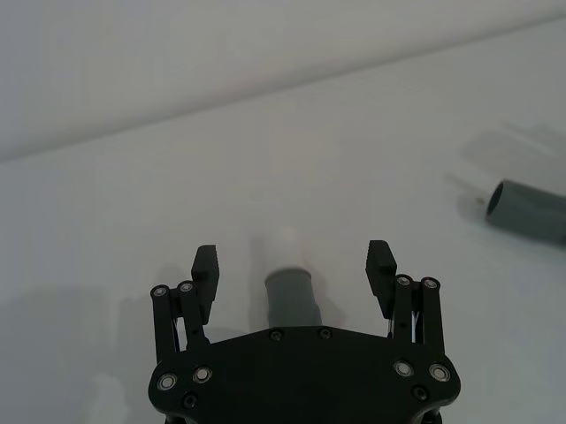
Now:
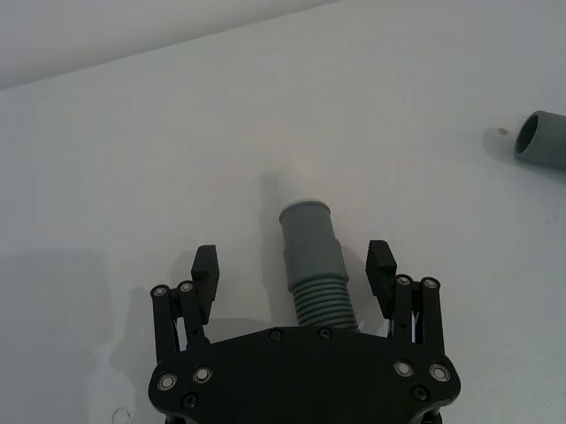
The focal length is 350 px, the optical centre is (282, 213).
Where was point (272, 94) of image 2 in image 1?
[276, 183]
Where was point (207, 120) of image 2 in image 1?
[217, 208]
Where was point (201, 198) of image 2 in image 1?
hidden
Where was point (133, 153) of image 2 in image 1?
[151, 237]
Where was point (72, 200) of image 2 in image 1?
[97, 280]
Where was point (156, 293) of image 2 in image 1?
on the gripper
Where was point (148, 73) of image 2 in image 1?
[169, 165]
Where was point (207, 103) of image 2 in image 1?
[218, 192]
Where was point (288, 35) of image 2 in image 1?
[293, 129]
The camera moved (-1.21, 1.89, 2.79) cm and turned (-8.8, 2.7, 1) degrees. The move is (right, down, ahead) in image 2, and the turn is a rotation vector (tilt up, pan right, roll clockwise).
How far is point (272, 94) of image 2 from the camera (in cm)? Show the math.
Match in image 1: (276, 183)
Lens distortion: small
Without the rotation = (276, 183) rotated by (8.8, -2.7, -1) degrees = (258, 128)
Disparity in y = 128 - 94 = 34 px
Pixels from centre = 128 - 213 = -85 px
Depth = (focal length * move down - pixels from centre * move ahead) / disparity = (350 * 1.89 - (-85) * 2.79) / 34 = (661.5 - (-237.15)) / 34 = 898.65 / 34 = 26.4 cm
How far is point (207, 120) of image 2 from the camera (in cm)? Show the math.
Match in image 1: (217, 208)
Lens distortion: small
Without the rotation = (217, 208) rotated by (8.8, -2.7, -1) degrees = (198, 155)
Disparity in y = 155 - 120 = 35 px
Pixels from centre = 155 - 213 = -58 px
Depth = (focal length * move down - pixels from centre * move ahead) / disparity = (350 * 1.89 - (-58) * 2.79) / 35 = (661.5 - (-161.82)) / 35 = 823.32 / 35 = 23.5 cm
